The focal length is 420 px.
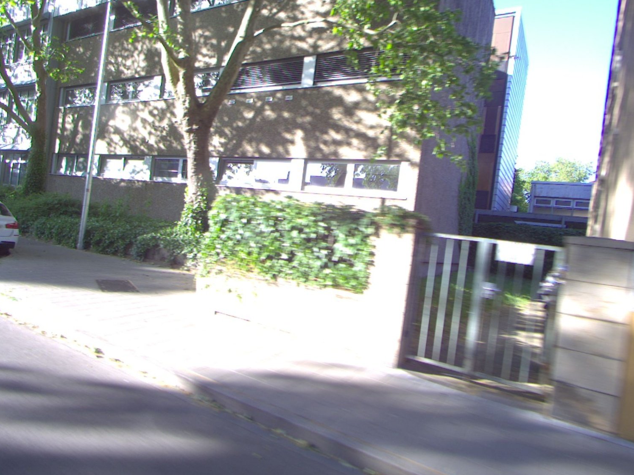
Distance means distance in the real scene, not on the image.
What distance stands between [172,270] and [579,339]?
8825 mm

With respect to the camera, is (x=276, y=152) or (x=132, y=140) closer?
(x=276, y=152)

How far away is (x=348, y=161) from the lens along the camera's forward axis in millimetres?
14864

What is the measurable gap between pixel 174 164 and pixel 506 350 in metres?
18.5

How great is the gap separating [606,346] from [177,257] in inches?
372

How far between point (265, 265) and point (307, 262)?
651mm

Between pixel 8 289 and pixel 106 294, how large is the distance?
4.80 ft

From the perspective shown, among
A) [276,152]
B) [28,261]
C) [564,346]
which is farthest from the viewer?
[276,152]

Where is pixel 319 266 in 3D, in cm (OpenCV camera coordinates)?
(3, 35, 531)

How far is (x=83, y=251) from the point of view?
12575 millimetres

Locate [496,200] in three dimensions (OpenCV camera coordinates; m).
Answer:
(12.16, -2.39, 28.78)

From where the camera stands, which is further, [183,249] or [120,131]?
[120,131]

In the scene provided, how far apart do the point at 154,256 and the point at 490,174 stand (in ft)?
80.7

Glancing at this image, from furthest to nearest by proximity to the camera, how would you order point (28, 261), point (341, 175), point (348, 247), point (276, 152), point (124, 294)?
1. point (341, 175)
2. point (276, 152)
3. point (28, 261)
4. point (124, 294)
5. point (348, 247)

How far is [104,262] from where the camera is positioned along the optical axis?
1062 cm

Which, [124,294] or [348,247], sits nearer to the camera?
[348,247]

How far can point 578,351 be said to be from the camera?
3.89 metres

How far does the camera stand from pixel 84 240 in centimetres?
1257

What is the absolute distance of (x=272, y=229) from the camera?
567 centimetres

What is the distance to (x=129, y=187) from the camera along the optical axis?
809 inches

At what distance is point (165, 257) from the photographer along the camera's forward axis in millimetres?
11107

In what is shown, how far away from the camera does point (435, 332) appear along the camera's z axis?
673 cm

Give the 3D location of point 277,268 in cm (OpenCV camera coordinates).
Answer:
(-53, 40, 560)
